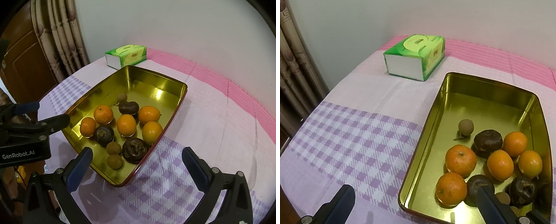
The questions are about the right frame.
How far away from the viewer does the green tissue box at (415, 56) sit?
30.8 cm.
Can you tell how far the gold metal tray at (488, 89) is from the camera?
27.3 cm.
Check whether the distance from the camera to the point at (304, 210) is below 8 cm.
No.
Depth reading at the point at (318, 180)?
20.2 cm.
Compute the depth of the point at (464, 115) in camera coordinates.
26.8 cm.
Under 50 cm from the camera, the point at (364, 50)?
No.
